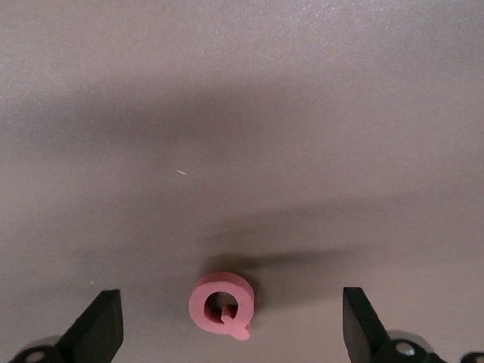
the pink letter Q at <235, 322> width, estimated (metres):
0.032
